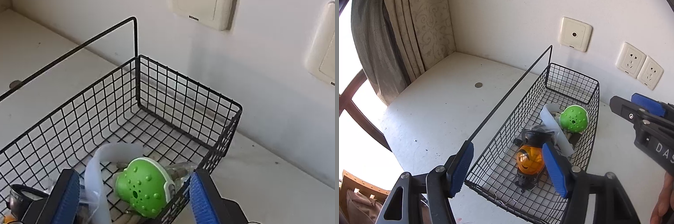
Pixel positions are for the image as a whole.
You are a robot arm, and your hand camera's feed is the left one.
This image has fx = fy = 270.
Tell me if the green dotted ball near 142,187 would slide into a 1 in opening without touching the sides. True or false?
False
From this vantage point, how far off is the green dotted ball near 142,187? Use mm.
256
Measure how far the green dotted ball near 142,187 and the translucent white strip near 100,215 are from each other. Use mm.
52
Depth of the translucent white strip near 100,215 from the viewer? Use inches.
10.2
